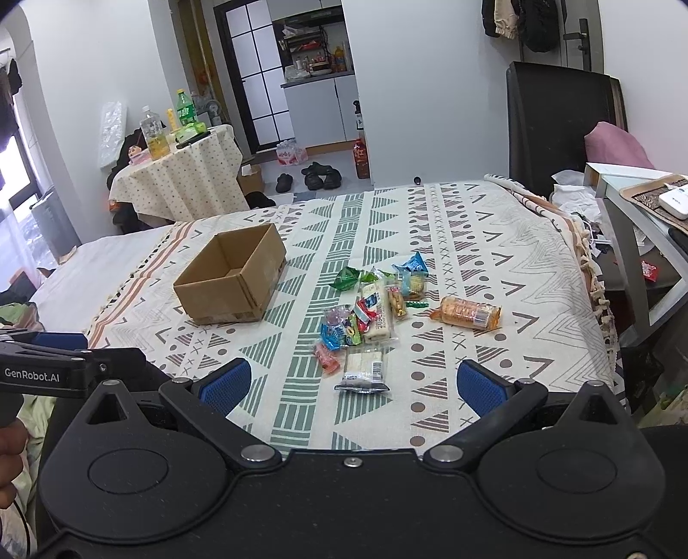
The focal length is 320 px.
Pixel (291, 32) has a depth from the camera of 248 cm.
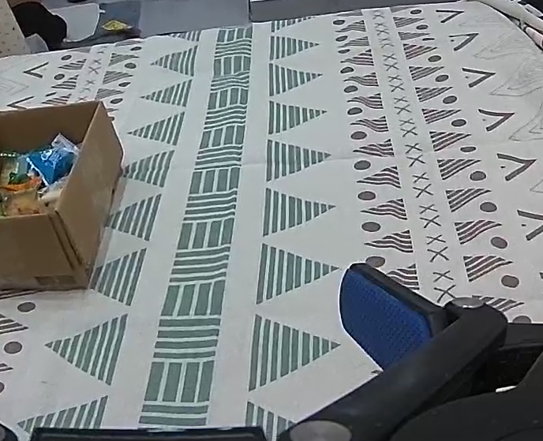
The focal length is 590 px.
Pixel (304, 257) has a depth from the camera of 55 cm.
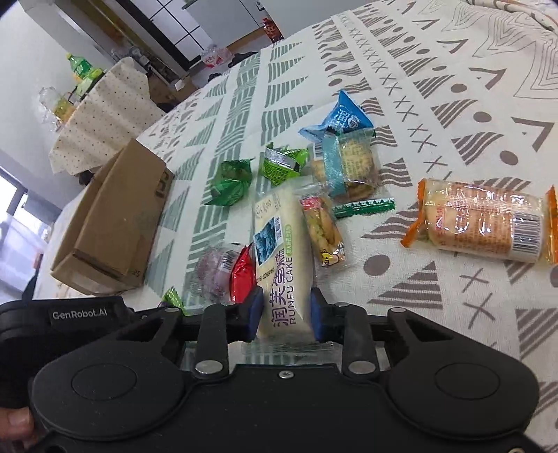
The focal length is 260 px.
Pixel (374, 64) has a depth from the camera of 26 cm.
